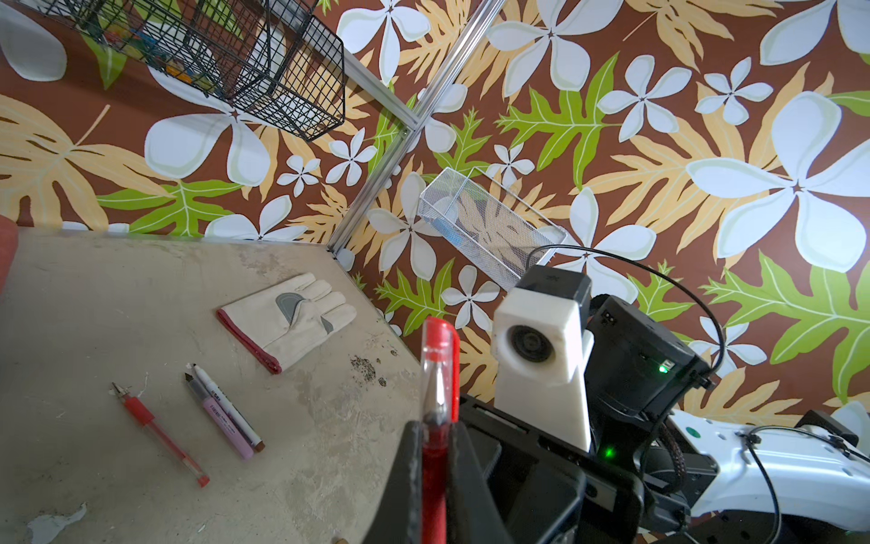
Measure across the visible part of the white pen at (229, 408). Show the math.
Physical size ≈ 13.0 cm
Endpoints: (194, 364), (262, 449)
Size in the image = √((262 - 194)² + (449 - 364)²) = 109 px
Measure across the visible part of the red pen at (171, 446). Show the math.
Physical size ≈ 13.8 cm
Endpoints: (112, 382), (206, 484)
Size in the image = √((206 - 112)² + (484 - 382)²) = 139 px
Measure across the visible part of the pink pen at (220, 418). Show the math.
Physical size ≈ 12.1 cm
Endpoints: (186, 374), (250, 457)
Size in the image = √((250 - 186)² + (457 - 374)²) = 105 px
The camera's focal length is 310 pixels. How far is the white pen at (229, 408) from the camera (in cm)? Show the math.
Distance from the camera = focal length × physical size / size in the image = 310 × 13.0 / 109 = 37.0 cm
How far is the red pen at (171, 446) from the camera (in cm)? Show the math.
Distance from the camera = focal length × physical size / size in the image = 310 × 13.8 / 139 = 30.8 cm
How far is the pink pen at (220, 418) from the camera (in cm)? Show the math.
Distance from the camera = focal length × physical size / size in the image = 310 × 12.1 / 105 = 35.7 cm
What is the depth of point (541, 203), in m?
0.654
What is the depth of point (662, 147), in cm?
56.0
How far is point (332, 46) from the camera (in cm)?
47.3
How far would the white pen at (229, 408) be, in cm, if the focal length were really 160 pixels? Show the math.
Distance from the camera = focal length × physical size / size in the image = 160 × 13.0 / 109 = 19.1 cm
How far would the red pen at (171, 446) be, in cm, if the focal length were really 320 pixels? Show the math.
Distance from the camera = focal length × physical size / size in the image = 320 × 13.8 / 139 = 31.8 cm
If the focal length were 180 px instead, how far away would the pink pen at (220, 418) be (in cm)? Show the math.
Distance from the camera = focal length × physical size / size in the image = 180 × 12.1 / 105 = 20.7 cm
